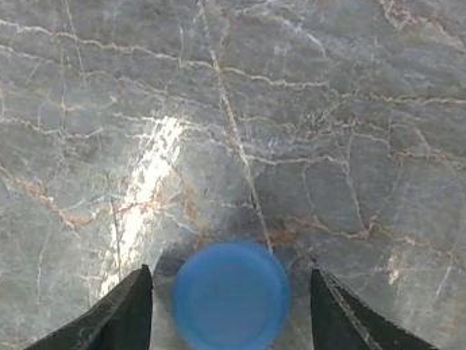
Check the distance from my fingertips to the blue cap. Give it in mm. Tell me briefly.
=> Close to 5 mm.
